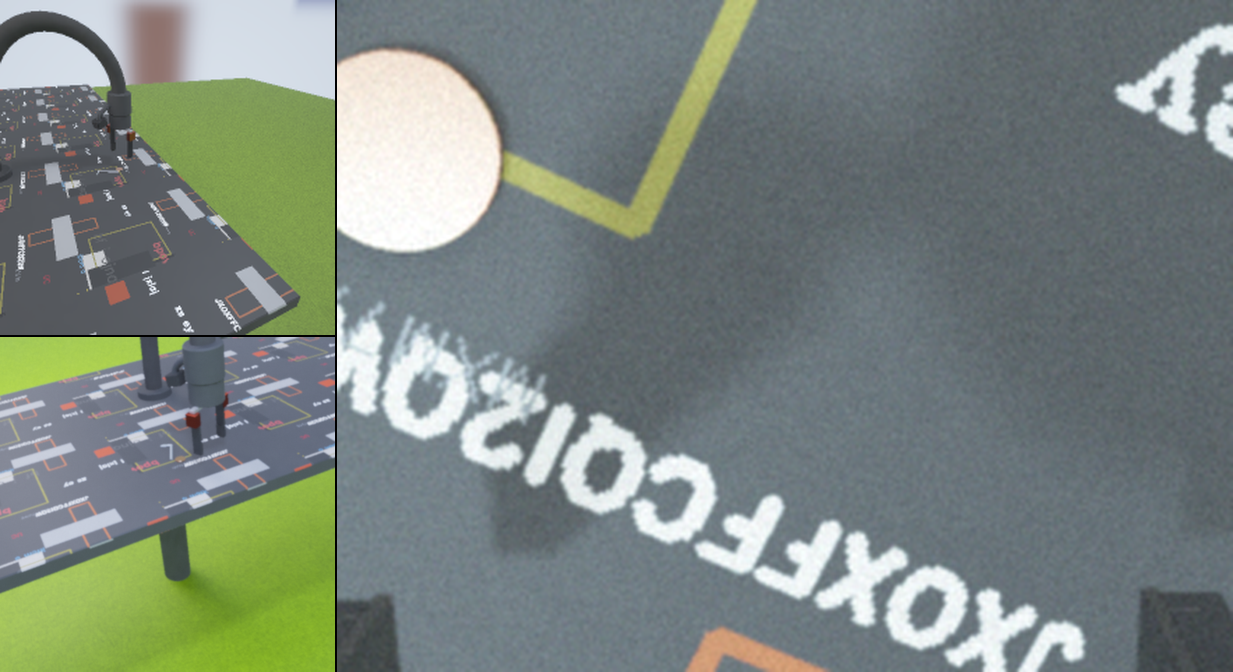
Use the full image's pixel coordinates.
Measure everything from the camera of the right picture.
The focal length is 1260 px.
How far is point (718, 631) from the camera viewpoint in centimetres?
15.4

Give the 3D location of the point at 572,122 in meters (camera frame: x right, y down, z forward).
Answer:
(-0.023, -0.023, 0.137)

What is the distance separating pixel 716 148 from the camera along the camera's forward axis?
13.7 centimetres

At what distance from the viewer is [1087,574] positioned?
0.151 meters

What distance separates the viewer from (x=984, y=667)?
15.5 cm

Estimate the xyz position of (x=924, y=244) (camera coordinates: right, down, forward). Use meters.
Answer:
(0.016, -0.010, 0.140)

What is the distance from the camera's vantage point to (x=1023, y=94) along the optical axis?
5.30 inches

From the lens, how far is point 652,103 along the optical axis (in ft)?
0.446

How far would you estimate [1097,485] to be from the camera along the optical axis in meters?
0.148

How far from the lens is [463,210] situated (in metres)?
0.138
